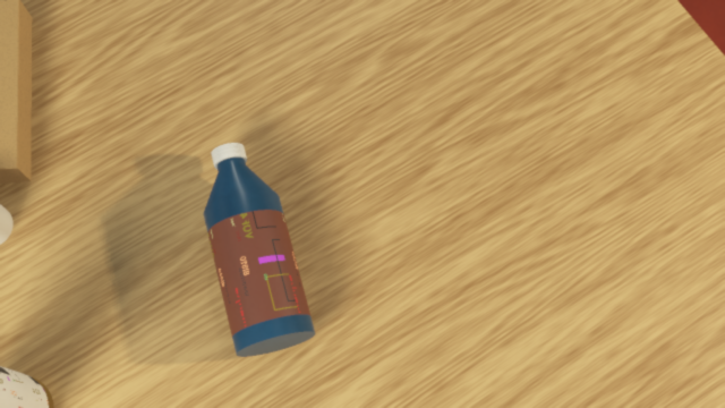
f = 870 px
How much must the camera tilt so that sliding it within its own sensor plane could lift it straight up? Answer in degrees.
72
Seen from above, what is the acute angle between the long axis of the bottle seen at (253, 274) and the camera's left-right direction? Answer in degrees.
74
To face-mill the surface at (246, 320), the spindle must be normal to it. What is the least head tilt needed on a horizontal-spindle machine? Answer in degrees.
59
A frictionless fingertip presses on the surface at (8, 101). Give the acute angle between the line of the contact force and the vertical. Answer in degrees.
0
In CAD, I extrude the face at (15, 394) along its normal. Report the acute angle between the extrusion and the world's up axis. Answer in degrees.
90
